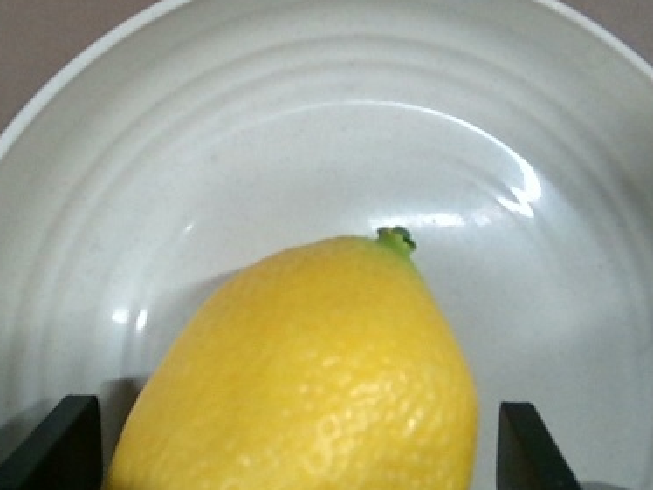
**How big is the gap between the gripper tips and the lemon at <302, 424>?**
About 65 millimetres straight-line.

